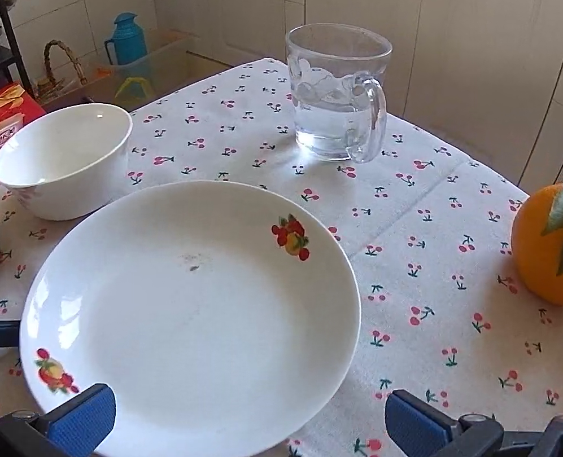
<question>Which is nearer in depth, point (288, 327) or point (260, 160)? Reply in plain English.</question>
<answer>Looks like point (288, 327).</answer>
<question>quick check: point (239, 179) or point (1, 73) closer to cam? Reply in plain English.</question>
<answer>Point (239, 179), I think.</answer>
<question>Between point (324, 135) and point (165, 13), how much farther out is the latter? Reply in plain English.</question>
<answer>Depth difference is 1.321 m.</answer>
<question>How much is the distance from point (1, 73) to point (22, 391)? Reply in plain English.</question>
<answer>1.431 m</answer>
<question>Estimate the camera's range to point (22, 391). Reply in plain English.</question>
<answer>0.197 m.</answer>
